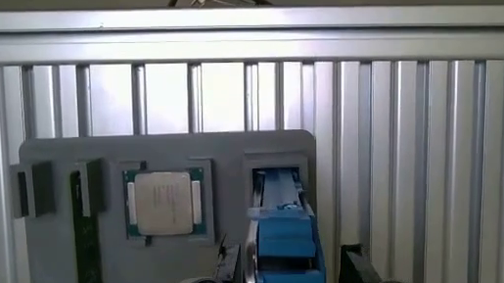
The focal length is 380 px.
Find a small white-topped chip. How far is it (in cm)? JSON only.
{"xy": [163, 200], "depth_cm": 25.1}
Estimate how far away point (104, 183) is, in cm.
26.2
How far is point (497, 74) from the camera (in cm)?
26.6
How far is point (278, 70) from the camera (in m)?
0.267
